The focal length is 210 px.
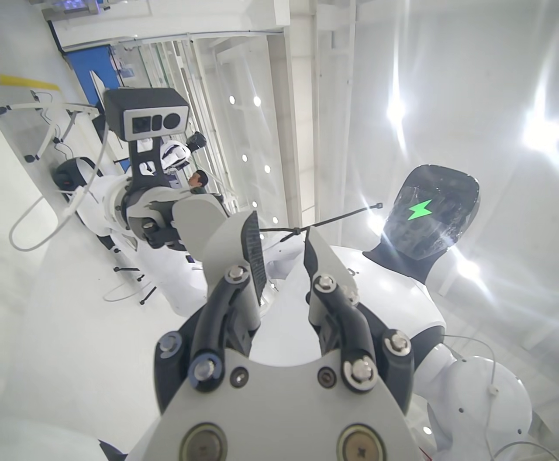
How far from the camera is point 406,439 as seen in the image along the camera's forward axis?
0.04 m

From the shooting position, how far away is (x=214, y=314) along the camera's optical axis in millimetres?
73

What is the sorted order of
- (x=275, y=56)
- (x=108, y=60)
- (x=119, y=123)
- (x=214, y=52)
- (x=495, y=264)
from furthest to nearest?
(x=214, y=52)
(x=275, y=56)
(x=108, y=60)
(x=495, y=264)
(x=119, y=123)

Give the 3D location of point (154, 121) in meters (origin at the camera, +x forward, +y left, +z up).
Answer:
(0.187, 0.121, 0.101)

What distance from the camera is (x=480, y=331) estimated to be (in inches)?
128.33

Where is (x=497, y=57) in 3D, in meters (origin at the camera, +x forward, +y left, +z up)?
(2.001, -2.384, 1.946)

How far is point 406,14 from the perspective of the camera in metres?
2.59

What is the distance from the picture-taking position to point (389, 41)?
2917mm

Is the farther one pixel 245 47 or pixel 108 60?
pixel 245 47

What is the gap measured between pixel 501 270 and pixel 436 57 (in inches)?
120.50

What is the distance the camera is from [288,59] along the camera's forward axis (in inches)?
150.29

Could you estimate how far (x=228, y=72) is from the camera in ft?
17.33

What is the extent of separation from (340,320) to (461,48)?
3805 millimetres

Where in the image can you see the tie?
(336, 219)

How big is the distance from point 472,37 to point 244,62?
4448 millimetres

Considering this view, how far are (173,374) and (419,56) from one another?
4076mm

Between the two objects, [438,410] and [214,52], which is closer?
[438,410]

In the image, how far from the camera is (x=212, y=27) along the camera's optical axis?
3.40 m
